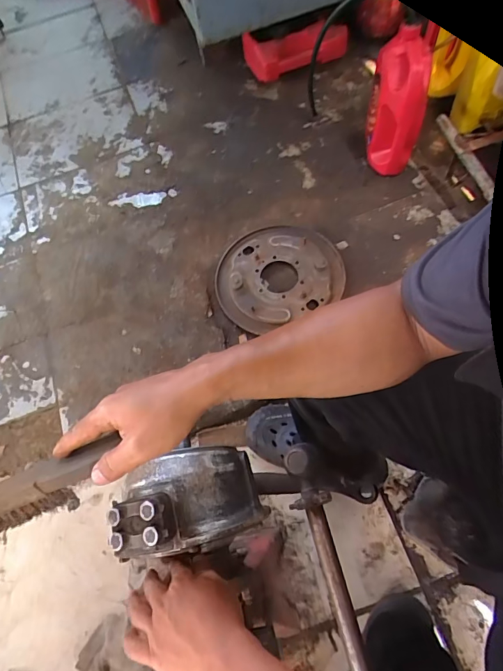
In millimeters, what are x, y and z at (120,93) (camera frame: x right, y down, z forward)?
(-389, -718, 1208)

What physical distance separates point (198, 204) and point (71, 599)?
90.2 centimetres

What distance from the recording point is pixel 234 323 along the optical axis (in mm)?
918

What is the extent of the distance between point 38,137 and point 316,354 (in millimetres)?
1181

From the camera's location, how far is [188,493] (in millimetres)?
466

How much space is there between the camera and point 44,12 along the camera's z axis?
1252 millimetres

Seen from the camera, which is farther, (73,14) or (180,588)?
(73,14)

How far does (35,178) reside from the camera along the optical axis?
1172 millimetres

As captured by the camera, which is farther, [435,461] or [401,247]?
[401,247]

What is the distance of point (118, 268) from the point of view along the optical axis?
102.8 cm

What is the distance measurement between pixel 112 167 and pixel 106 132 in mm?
129

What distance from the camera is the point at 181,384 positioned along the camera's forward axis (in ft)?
1.150

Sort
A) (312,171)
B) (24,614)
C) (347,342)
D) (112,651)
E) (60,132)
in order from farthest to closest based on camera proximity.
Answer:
1. (60,132)
2. (312,171)
3. (24,614)
4. (112,651)
5. (347,342)

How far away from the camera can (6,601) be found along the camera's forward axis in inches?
30.46

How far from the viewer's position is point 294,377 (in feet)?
1.193

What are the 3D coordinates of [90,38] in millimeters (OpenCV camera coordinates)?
(-491, -906, 1241)

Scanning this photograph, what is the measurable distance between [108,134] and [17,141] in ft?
0.898

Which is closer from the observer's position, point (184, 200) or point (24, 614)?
point (24, 614)

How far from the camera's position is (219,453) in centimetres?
50.7

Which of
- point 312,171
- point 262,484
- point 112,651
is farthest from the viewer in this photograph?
point 312,171

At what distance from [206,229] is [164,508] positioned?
2.414ft

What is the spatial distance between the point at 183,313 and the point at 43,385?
357 millimetres

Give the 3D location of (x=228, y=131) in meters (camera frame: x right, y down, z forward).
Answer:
(-0.061, -0.533, 1.061)
